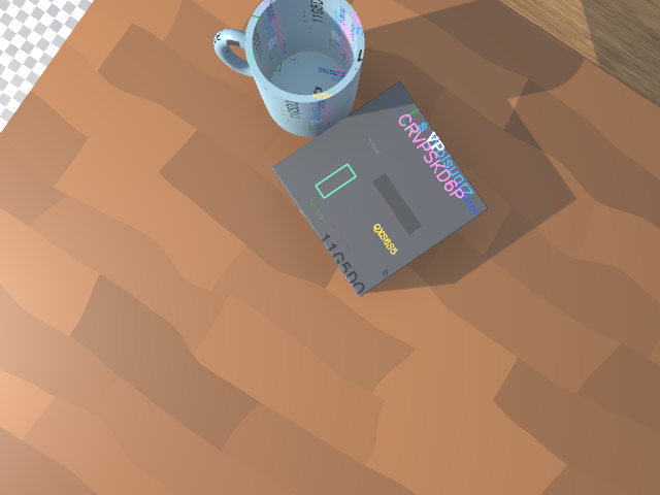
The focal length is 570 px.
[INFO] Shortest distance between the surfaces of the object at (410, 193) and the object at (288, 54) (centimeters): 0.4 cm
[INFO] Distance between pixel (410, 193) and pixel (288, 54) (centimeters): 14.3 cm
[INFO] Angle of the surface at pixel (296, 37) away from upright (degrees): 1°
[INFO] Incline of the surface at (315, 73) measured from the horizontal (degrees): 0°
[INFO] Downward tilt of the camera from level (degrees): 88°
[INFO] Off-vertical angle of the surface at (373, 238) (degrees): 90°
